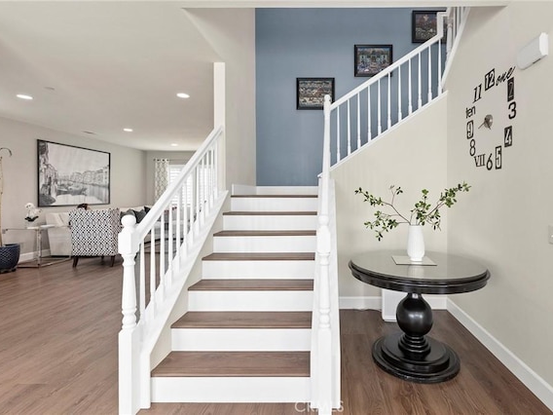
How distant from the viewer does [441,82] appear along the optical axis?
3404 mm

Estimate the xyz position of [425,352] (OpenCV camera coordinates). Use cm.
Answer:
(107, 104, 227)

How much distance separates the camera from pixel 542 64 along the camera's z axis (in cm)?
187

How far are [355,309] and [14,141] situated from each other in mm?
6340

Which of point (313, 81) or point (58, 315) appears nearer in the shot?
point (58, 315)

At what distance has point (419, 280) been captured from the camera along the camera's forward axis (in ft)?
6.45

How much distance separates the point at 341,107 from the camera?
452cm

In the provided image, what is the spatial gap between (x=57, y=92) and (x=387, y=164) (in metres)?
4.22

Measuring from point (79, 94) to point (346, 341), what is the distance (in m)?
4.45

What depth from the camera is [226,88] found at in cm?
325

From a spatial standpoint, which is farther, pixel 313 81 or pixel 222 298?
pixel 313 81

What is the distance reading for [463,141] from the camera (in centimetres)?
292

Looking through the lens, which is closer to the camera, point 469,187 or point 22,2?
point 22,2

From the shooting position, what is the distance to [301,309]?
2339 millimetres

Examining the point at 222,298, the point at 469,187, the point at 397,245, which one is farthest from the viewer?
the point at 397,245

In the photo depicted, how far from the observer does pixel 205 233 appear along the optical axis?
2.75 m

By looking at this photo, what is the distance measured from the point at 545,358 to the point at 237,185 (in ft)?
9.66

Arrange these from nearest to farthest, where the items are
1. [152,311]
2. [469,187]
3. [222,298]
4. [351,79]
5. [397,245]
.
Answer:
[152,311]
[222,298]
[469,187]
[397,245]
[351,79]

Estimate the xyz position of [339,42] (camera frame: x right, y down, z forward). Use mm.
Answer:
(889, -2336, 4460)

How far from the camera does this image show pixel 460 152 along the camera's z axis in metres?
3.00

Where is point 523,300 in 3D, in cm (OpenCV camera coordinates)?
(163, 61, 209)

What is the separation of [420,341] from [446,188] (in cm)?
168

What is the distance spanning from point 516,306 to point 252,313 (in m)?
1.83
